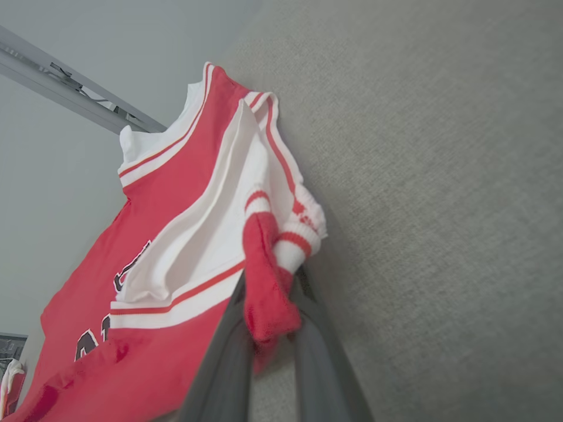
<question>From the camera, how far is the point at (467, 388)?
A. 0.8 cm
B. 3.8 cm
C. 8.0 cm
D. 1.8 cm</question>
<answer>C</answer>
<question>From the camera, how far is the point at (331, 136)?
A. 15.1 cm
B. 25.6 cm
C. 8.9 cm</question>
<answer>A</answer>
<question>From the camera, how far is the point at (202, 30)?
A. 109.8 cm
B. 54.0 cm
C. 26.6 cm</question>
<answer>B</answer>
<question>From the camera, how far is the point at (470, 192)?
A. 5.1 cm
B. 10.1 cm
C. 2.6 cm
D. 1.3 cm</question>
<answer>B</answer>
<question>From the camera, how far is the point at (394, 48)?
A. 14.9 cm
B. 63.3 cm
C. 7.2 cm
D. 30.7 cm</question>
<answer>A</answer>
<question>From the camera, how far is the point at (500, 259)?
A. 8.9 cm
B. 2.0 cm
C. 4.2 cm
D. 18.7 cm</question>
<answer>A</answer>
